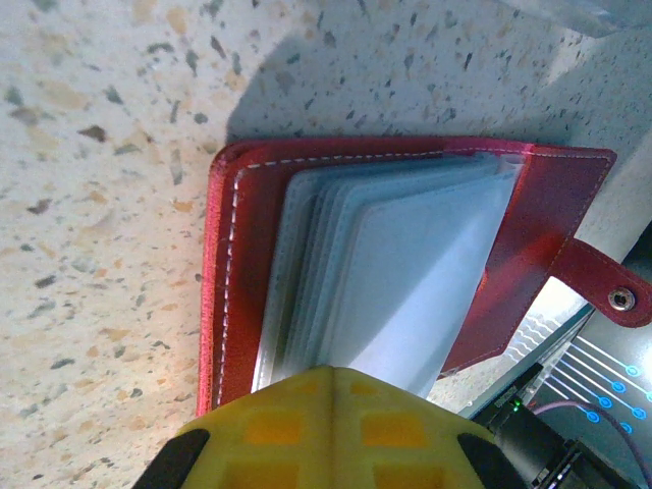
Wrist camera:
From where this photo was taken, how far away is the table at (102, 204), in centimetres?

5.2 cm

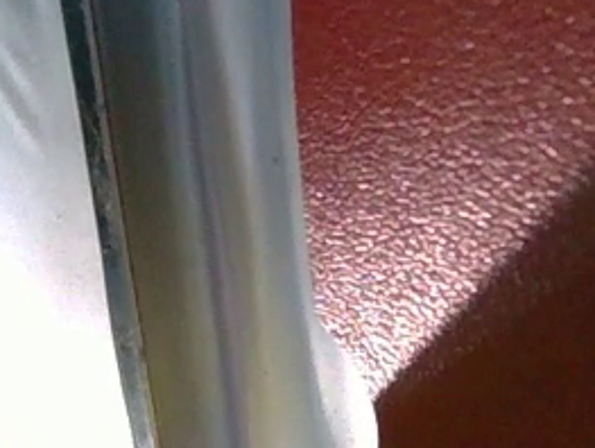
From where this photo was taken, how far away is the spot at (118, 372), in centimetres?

11.5 cm

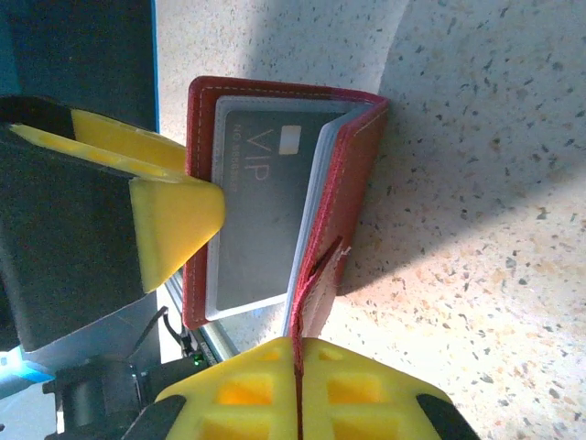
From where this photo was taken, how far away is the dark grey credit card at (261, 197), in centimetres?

13.5 cm

